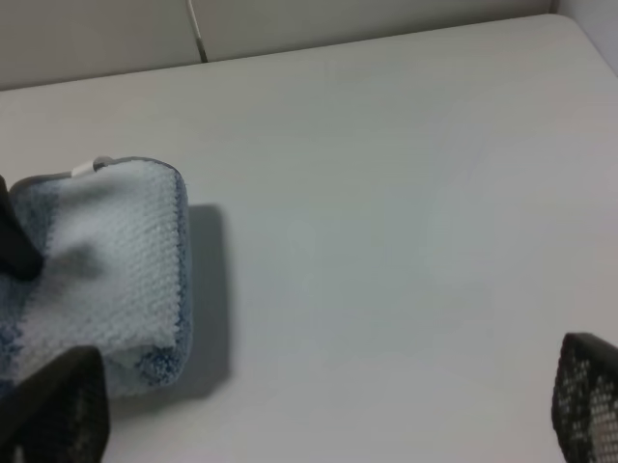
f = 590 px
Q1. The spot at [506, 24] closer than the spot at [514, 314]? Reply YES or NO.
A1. NO

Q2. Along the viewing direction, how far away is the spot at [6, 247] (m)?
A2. 0.359 m

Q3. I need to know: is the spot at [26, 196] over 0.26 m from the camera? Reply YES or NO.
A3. YES

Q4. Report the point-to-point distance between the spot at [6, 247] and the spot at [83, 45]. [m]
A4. 0.359 m

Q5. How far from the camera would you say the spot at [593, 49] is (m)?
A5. 0.606 m

